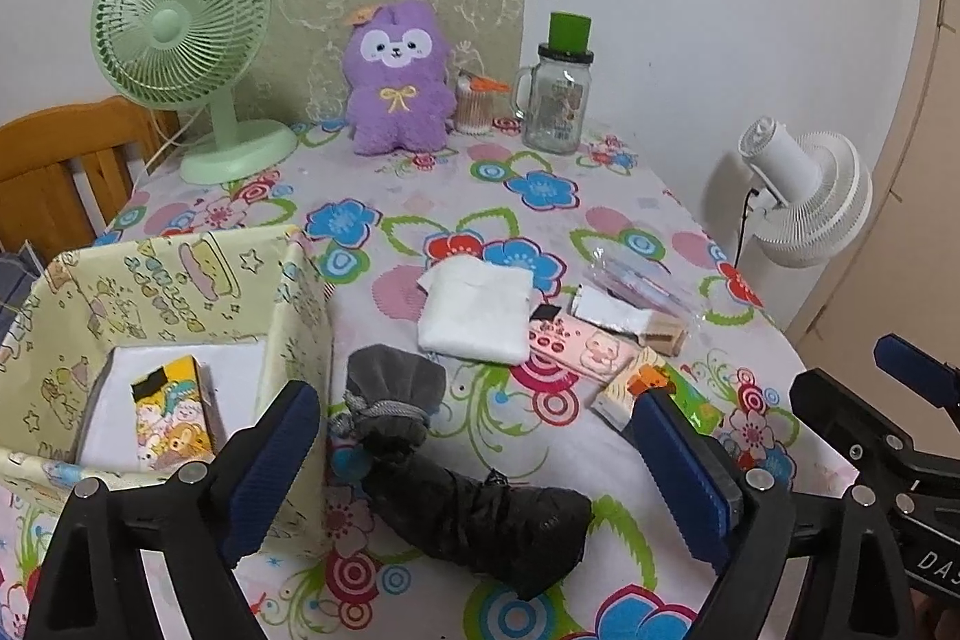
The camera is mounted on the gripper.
The white cloth at (477, 309) measures 7 cm across.
Between the small yellow packet at (172, 432) and the purple plush toy, the more distant from the lens is the purple plush toy.
